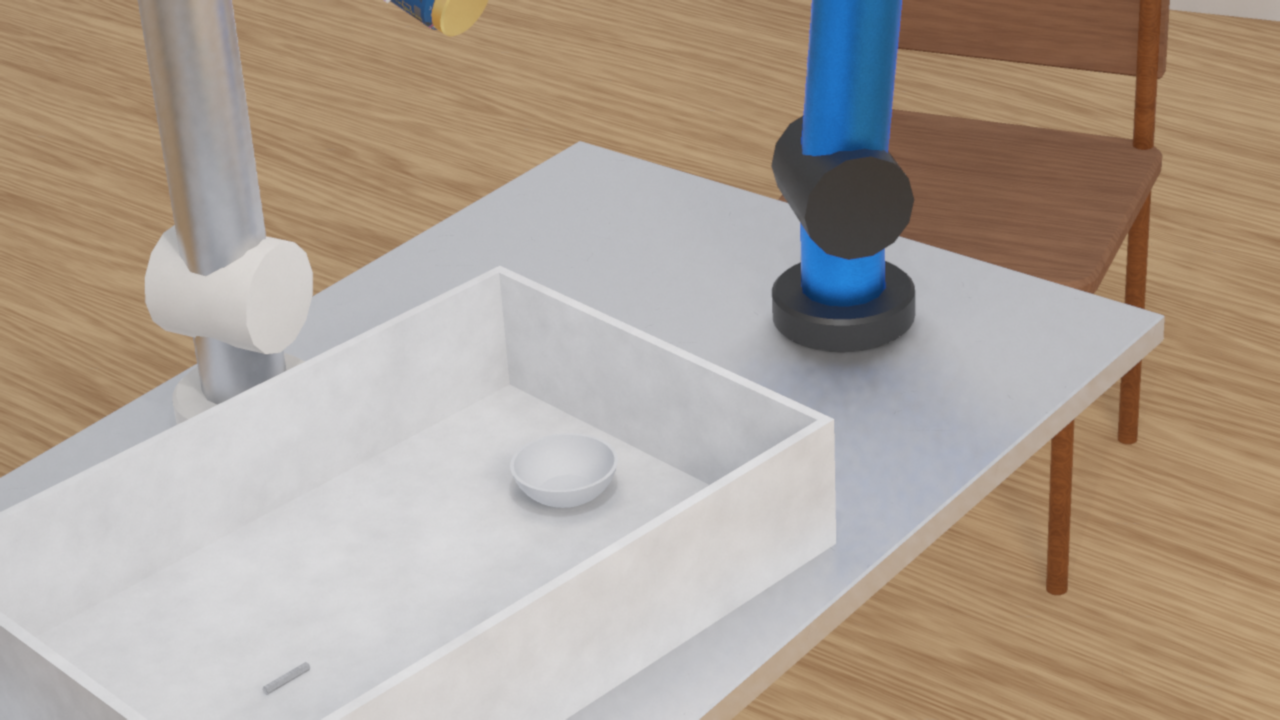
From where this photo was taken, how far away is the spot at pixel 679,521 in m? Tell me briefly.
Around 1.88 m.
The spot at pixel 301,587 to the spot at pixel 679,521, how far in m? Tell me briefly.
About 0.34 m apart.
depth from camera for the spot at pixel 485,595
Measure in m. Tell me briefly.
Estimated at 1.99 m.
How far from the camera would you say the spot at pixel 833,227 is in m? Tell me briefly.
2.24 m.
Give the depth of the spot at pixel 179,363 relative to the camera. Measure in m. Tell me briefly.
Roughly 3.84 m from the viewpoint.
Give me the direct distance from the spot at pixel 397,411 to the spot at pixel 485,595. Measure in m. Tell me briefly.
~0.25 m
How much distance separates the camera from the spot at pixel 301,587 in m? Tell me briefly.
2.02 m from the camera.
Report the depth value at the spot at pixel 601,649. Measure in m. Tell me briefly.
Close to 1.86 m.
